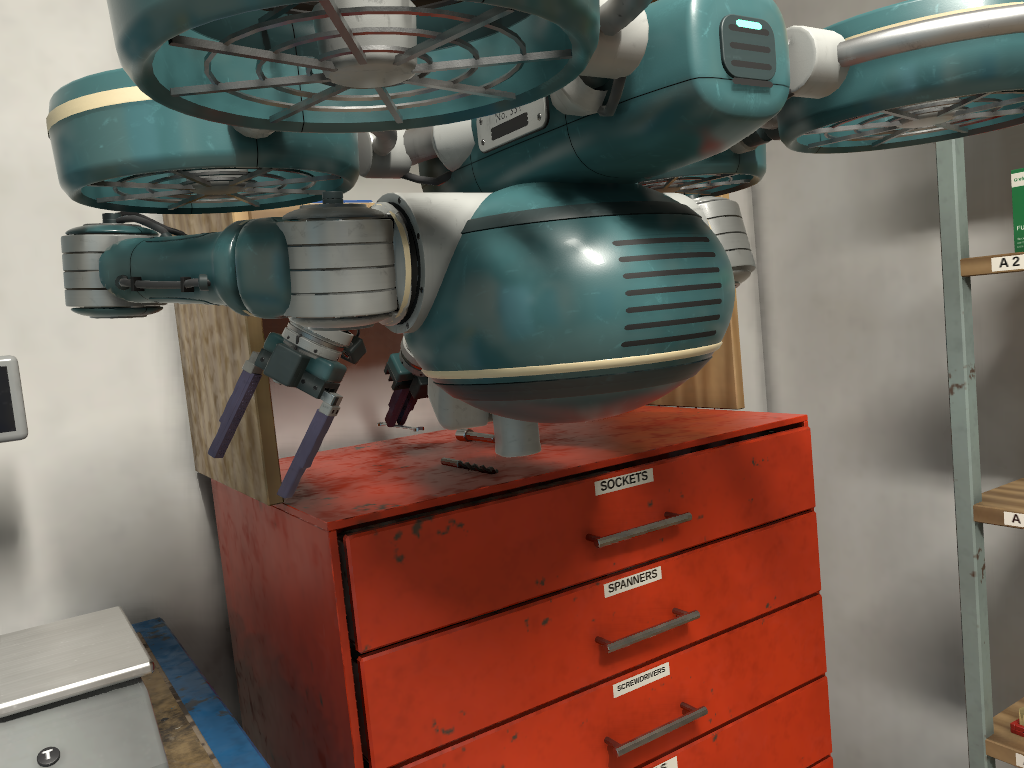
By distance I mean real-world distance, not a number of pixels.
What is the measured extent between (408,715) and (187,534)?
23.04 inches

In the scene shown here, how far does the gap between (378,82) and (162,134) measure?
221 millimetres

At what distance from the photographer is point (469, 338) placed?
611 millimetres

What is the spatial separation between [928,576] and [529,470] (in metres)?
1.155

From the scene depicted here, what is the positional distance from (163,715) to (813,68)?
917 millimetres

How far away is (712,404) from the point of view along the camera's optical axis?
1474 millimetres

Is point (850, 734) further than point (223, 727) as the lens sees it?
Yes

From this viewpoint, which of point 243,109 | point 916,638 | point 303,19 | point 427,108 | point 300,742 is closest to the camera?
point 303,19

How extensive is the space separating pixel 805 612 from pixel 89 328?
3.874 ft

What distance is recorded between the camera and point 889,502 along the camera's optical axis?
181.5cm

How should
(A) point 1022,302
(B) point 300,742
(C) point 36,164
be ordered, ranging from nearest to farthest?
(B) point 300,742 < (C) point 36,164 < (A) point 1022,302

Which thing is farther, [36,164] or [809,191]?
[809,191]

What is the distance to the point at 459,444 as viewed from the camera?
52.98 inches

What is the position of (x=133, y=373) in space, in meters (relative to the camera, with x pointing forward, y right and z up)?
(1.270, -0.585, 0.016)

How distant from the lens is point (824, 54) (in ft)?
1.903

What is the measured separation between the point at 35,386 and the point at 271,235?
80.4 centimetres

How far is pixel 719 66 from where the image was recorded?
516mm

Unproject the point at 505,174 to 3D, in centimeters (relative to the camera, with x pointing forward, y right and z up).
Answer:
(68.0, -0.5, 17.3)

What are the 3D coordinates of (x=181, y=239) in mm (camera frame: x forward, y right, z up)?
(658, -264, 116)

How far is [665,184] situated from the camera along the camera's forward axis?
36.36 inches

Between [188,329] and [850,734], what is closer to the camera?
[188,329]

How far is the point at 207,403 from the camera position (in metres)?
1.189

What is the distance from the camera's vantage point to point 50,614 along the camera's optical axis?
3.984ft
